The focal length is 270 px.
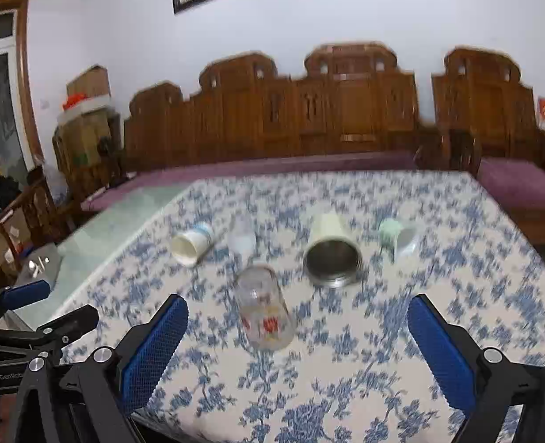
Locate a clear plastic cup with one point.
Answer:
(243, 239)

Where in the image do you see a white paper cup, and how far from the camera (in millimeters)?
(191, 246), 522 millimeters

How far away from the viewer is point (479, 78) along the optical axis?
103.4 cm

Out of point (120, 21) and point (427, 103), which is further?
point (120, 21)

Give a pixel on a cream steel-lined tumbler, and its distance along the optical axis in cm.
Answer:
[331, 253], 42.7 cm

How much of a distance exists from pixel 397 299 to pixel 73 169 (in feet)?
6.989

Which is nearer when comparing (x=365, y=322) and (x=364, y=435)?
(x=364, y=435)

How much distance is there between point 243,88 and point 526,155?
5.816ft

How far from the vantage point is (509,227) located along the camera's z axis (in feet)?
1.436

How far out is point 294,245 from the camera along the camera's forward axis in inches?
21.34

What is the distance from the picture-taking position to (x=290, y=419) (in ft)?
0.786

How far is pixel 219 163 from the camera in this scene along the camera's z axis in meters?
1.692

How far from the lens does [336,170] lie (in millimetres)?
1236

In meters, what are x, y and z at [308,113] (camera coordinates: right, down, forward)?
(0.194, -0.613, 1.450)

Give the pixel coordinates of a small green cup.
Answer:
(397,236)

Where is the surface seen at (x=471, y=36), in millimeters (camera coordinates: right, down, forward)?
(1105, -1079, 967)

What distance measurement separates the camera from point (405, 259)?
441 mm

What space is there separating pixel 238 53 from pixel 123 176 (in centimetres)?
120.7

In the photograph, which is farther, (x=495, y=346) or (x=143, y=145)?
(x=143, y=145)

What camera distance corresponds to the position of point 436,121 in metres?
1.261

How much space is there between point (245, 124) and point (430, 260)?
4.640 feet
